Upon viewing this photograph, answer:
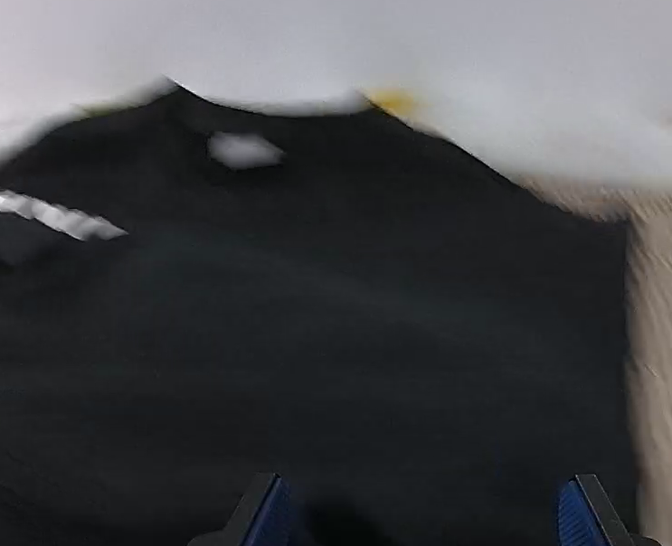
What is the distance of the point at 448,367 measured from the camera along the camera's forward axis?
0.761 feet

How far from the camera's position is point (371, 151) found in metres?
0.38

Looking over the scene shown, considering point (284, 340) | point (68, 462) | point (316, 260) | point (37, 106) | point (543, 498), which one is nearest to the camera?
point (543, 498)

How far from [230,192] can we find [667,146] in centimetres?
32.9

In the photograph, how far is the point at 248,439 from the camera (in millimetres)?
213

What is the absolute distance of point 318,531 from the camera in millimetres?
178

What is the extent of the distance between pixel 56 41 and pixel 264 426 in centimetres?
45.0

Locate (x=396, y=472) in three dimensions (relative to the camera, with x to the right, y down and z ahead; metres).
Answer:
(0.021, 0.073, 0.193)

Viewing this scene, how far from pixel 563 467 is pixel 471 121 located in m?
0.28

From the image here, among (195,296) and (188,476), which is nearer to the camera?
(188,476)

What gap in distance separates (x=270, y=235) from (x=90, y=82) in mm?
300

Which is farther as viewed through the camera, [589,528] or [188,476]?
[188,476]

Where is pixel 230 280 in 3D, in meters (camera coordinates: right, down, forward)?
(-0.057, 0.003, 0.298)

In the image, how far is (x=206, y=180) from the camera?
383 mm

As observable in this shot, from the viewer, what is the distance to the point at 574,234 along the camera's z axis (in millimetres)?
322

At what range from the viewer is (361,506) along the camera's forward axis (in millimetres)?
183

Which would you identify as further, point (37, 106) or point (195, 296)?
point (37, 106)

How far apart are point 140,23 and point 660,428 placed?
0.50m

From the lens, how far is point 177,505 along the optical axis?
0.620 ft

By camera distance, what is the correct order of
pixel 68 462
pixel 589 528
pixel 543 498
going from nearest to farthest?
pixel 589 528, pixel 543 498, pixel 68 462

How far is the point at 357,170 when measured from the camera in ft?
1.23

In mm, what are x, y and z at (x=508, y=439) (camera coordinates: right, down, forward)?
(66, 64, 200)

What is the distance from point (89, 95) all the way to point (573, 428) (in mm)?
501
